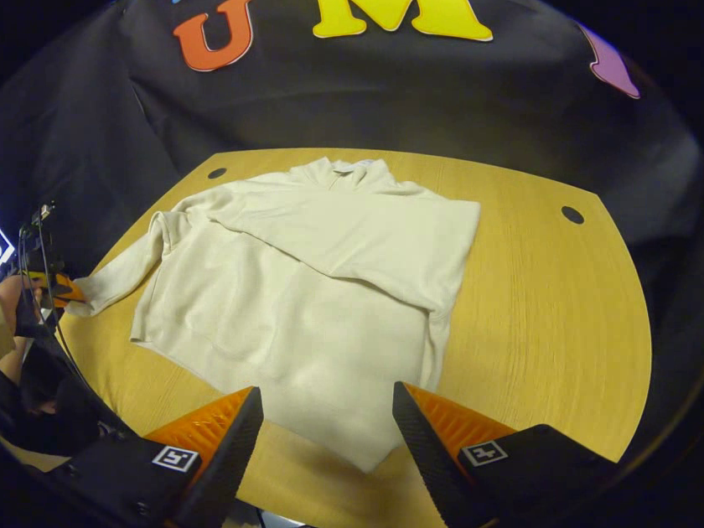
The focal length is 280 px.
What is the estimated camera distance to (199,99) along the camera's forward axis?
574 millimetres

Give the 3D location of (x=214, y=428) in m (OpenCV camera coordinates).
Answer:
(-0.058, 0.081, 0.084)

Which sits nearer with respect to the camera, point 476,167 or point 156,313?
point 156,313

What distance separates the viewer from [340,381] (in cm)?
24.9

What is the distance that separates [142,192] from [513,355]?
120.7 cm

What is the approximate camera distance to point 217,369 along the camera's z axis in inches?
10.14

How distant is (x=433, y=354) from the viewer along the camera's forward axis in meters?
0.258

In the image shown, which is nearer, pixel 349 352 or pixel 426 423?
pixel 426 423

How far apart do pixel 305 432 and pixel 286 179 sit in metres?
0.513

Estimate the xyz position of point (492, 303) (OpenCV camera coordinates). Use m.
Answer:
(0.178, 0.054, 0.302)

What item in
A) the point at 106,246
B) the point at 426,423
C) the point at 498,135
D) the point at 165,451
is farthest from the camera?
the point at 106,246

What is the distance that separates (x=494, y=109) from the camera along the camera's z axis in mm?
415

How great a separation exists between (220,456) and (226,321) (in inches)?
10.02

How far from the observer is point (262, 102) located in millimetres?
563

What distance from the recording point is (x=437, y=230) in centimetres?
37.1

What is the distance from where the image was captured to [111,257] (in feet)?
1.446

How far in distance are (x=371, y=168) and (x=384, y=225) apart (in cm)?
19.8

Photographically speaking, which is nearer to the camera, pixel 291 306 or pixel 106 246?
pixel 291 306

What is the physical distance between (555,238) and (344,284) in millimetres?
375

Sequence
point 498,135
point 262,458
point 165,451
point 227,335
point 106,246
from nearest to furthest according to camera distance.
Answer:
point 165,451, point 262,458, point 227,335, point 498,135, point 106,246

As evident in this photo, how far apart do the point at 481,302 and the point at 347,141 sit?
0.541 metres

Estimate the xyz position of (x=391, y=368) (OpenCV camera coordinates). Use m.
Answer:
(0.043, 0.120, 0.254)

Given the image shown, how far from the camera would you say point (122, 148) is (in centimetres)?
61.5
